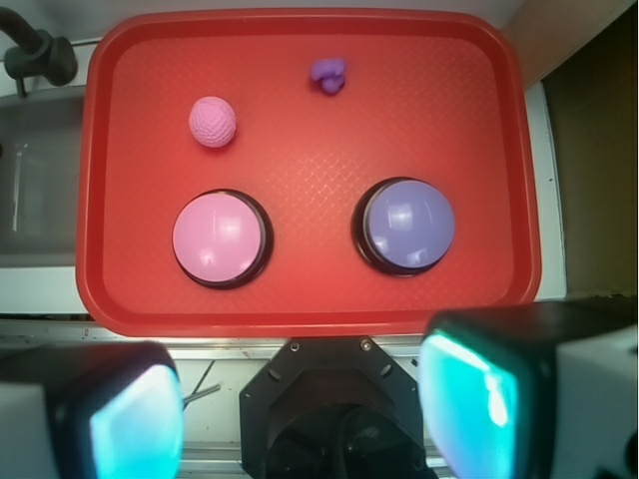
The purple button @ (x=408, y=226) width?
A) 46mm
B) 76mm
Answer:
B
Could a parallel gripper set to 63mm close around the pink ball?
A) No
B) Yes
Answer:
B
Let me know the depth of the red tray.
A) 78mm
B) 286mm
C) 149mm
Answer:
B
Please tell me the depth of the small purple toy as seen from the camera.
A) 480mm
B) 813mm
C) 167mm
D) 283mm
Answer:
D
